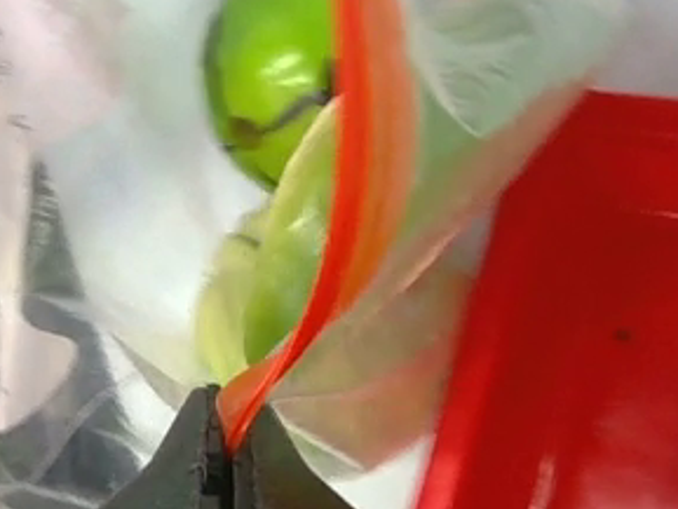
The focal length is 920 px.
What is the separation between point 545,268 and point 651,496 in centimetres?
9.4

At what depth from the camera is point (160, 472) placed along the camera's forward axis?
0.10m

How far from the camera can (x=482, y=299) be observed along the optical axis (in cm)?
30.8

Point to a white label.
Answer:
(5, 200)

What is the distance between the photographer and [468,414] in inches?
11.89

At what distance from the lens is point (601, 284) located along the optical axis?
36.1 centimetres

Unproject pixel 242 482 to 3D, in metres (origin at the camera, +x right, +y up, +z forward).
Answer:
(-0.011, -0.025, 0.101)

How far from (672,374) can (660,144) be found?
0.298ft

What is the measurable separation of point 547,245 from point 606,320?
5.9 cm

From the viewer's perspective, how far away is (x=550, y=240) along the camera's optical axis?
1.043 ft

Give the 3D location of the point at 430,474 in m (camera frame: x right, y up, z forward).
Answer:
(0.029, -0.072, 0.303)

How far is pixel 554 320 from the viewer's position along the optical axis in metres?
0.34

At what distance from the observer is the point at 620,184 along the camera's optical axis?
0.34 metres

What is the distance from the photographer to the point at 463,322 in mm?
315
